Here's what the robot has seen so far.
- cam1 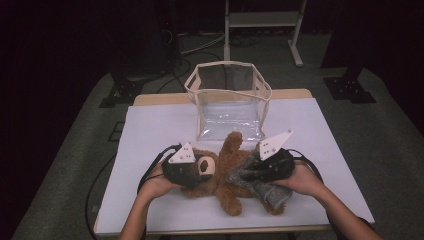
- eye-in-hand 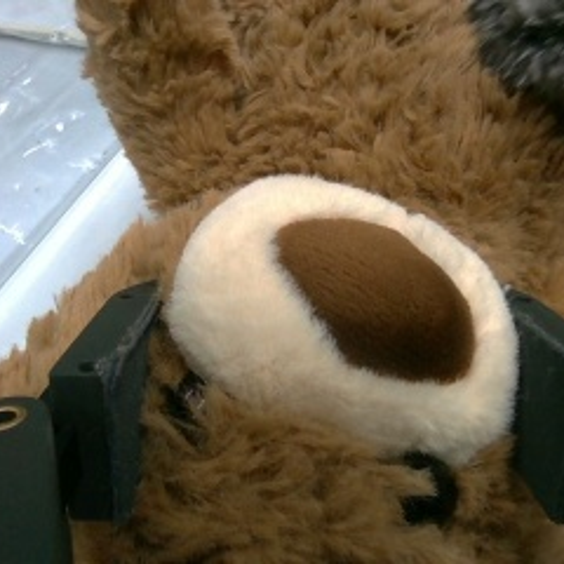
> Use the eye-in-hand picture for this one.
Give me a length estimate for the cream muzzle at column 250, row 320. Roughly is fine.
Roughly 6 centimetres.
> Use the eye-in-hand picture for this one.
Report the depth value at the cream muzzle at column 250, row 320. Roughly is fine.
Depth: 8 centimetres.
